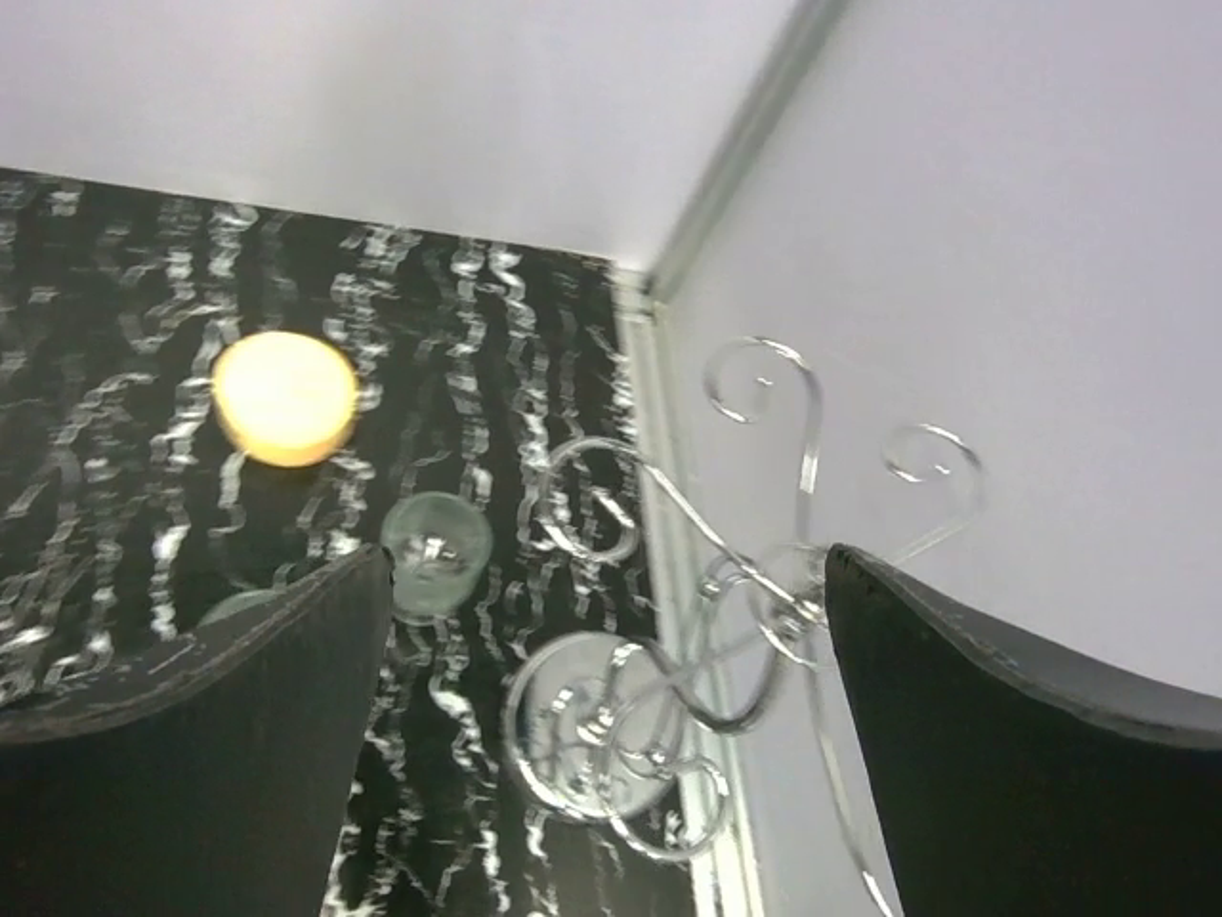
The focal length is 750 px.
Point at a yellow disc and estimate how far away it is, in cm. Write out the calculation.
Position in the image: (281, 386)
Opposite edges: (284, 333), (284, 465)
Apparent size = 465 - 333 = 132 px
True size ~ 11.1 cm
Distance = focal length * true size / apparent size = 750 * 11.1 / 132 = 63.1 cm
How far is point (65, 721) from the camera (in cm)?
6.6
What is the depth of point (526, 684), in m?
0.586
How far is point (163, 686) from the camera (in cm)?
7.9
